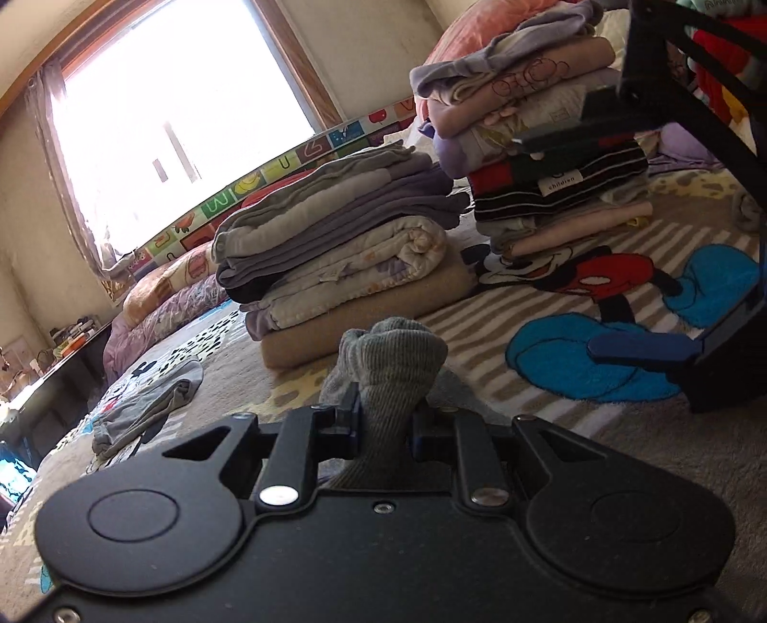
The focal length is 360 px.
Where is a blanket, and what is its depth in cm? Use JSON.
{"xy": [400, 251], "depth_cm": 35.2}
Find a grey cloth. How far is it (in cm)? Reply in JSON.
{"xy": [174, 390], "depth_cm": 44.7}
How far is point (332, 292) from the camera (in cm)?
36.8
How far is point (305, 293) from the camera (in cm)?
37.3
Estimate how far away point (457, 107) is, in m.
0.285
